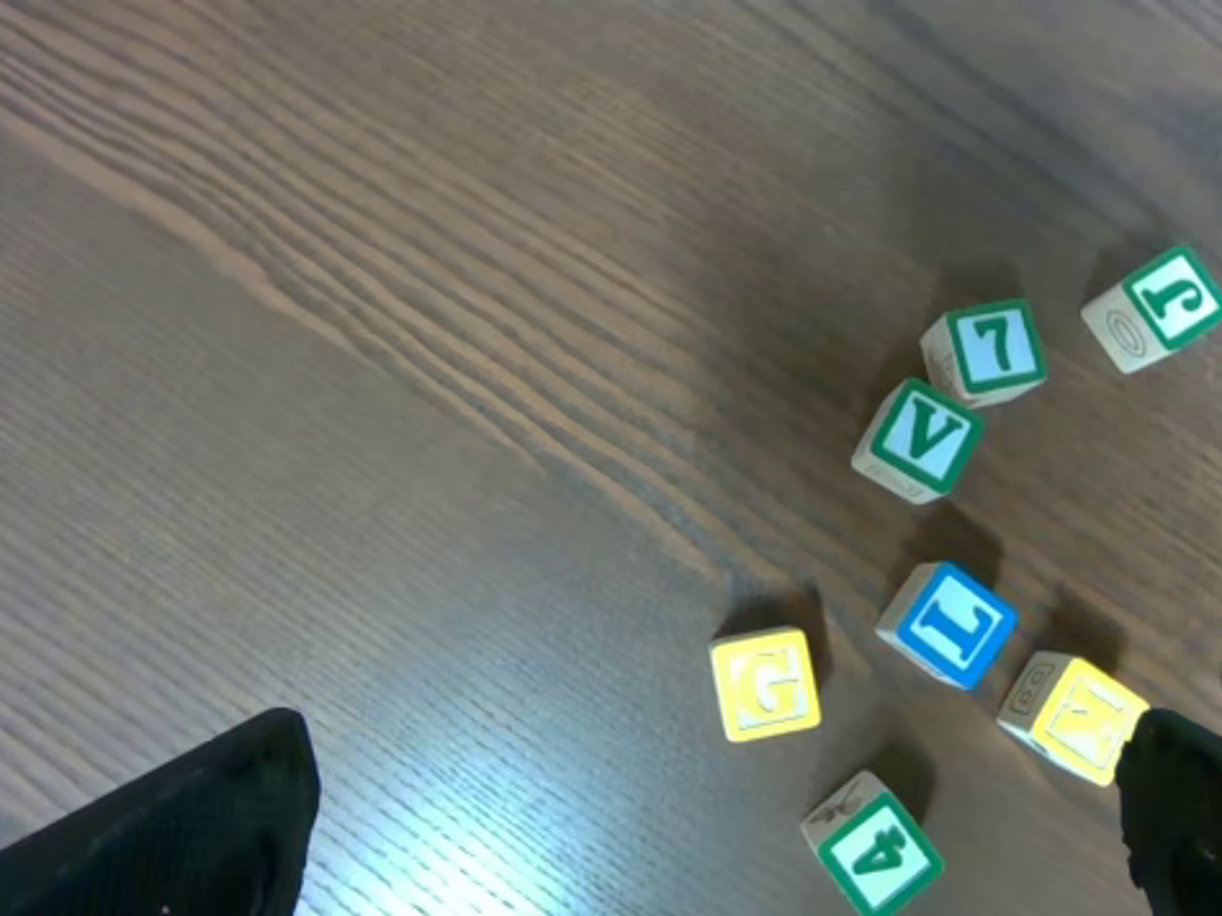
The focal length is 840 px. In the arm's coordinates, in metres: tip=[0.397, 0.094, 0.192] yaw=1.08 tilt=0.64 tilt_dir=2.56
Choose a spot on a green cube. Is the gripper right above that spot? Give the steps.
Green cube: at (873, 845)
Spot straight below the gripper: (672, 661)
Error right in the image ≈ 0.061 m
Error up in the image ≈ -0.053 m
Image right, in the arm's axes = (cos(yaw), sin(yaw)) = (cos(1.08), sin(1.08)) = (0.471, 0.882)
Image up, in the arm's axes = (-sin(yaw), cos(yaw)) = (-0.882, 0.471)
Move = error right × image right + error up × image up = 0.061 × (0.471, 0.882) + (-0.053) × (-0.882, 0.471) = (0.075, 0.029) m
New position = tip + move = (0.397, 0.094) + (0.075, 0.029) = (0.472, 0.123) m
Distance to move = √(0.075² + 0.029²) = 0.080 m
Lined up (within 0.02 m)? 0.080 ≥ 0.02, so no
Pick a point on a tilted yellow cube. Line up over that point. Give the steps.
Tilted yellow cube: at (1076, 716)
Spot straight below the gripper: (672, 661)
Error right in the image ≈ 0.127 m
Error up in the image ≈ -0.016 m
Image right, in the arm's axes = (cos(yaw), sin(yaw)) = (cos(1.08), sin(1.08)) = (0.471, 0.882)
Image up, in the arm's axes = (-sin(yaw), cos(yaw)) = (-0.882, 0.471)
Move = error right × image right + error up × image up = 0.127 × (0.471, 0.882) + (-0.016) × (-0.882, 0.471) = (0.074, 0.104) m
New position = tip + move = (0.397, 0.094) + (0.074, 0.104) = (0.471, 0.198) m
Distance to move = √(0.074² + 0.104²) = 0.128 m
Lined up before moving (within 0.02 m)? 0.128 ≥ 0.02, so no
